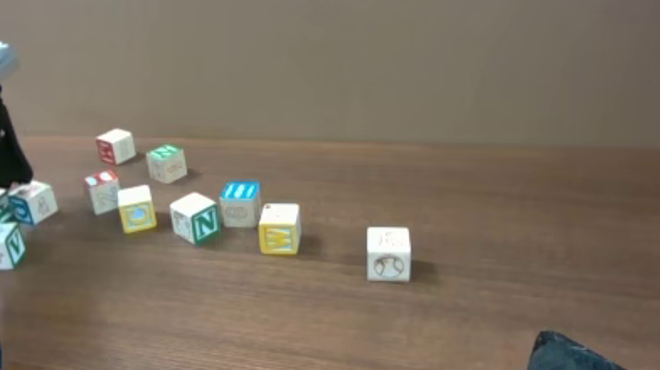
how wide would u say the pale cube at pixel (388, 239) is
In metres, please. The width across the pale cube at pixel (388, 239) works out to 0.030 m.
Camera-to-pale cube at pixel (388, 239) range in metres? The pale cube at pixel (388, 239) has a depth from the camera of 0.398 m.
